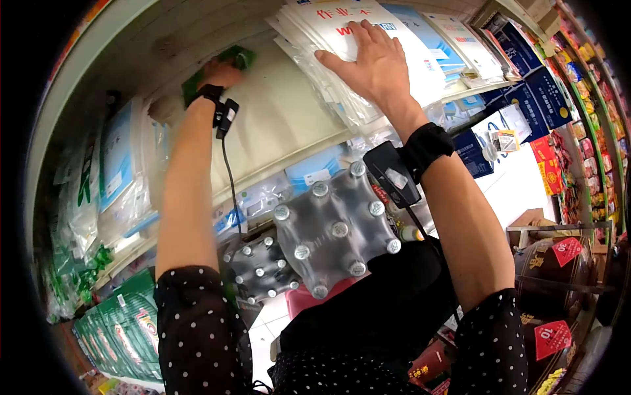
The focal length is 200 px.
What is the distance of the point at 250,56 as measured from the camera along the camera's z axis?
0.334 metres

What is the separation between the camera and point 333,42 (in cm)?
21.6

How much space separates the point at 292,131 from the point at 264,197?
0.966ft

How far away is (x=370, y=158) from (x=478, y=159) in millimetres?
596

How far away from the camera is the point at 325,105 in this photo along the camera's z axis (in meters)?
0.362

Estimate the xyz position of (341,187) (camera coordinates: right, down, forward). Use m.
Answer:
(0.010, -0.021, 0.347)

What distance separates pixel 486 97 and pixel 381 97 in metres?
1.131

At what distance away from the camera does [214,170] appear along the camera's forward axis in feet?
1.052

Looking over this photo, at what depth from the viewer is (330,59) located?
0.206m

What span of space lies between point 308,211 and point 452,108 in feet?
2.626

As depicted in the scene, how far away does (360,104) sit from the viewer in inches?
9.35

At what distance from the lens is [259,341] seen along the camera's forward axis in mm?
711

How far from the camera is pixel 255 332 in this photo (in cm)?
72.7

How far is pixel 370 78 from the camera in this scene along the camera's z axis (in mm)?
200

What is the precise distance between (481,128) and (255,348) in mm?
1303

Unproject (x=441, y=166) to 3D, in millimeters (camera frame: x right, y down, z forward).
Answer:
(99, -31, 169)

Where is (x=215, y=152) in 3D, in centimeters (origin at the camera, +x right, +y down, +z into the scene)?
(-22.6, -9.0, 32.6)

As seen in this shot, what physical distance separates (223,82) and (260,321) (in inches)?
35.55
